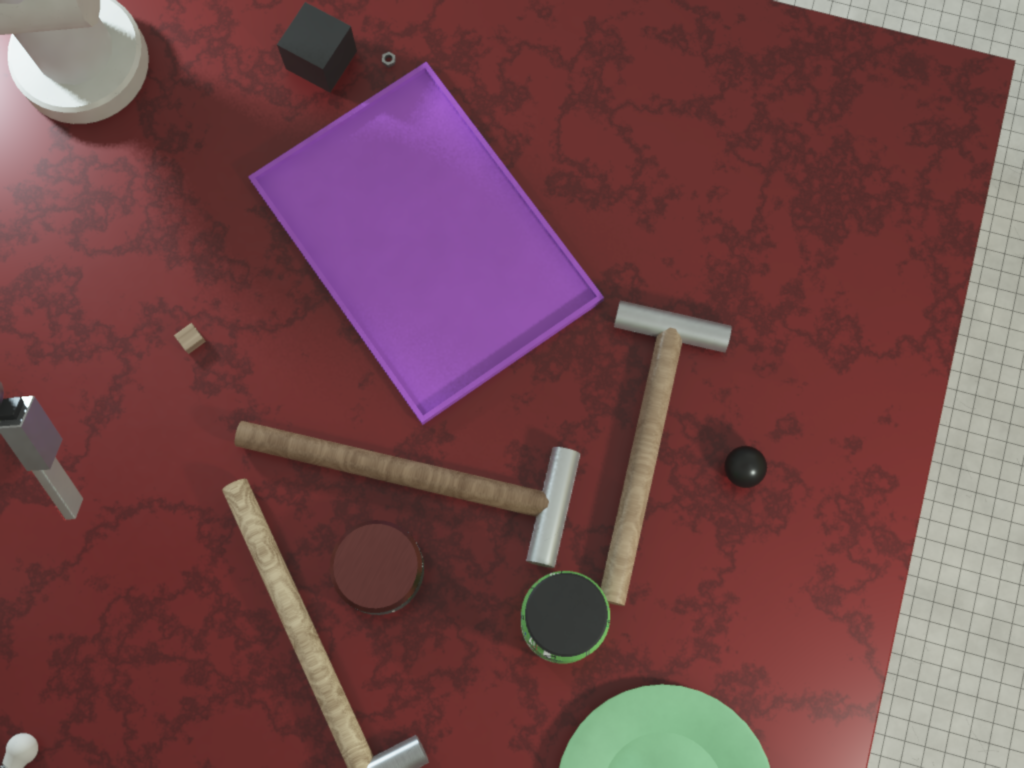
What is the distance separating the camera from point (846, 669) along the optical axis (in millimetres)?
1242

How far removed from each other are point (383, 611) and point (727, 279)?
0.465m

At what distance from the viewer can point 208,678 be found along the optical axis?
1242 mm

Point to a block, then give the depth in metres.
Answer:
(189, 338), 1.302 metres

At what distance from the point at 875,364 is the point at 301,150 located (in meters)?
0.608

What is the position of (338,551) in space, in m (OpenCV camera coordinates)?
(-0.159, 0.154, 1.233)

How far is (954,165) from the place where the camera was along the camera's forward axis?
1.354m

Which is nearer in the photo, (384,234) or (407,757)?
(407,757)

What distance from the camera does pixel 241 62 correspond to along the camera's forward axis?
1.382 m

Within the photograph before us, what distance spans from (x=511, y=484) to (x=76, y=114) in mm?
572

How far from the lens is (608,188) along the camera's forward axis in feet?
4.427

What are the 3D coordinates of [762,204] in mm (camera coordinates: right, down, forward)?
(251, -180, 1345)

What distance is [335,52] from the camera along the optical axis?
133.0 cm

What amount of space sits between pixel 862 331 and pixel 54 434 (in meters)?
0.756

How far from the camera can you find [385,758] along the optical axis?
120.2 cm

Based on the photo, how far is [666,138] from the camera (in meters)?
1.361

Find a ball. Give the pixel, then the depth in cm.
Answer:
[745,466], 124.5 cm
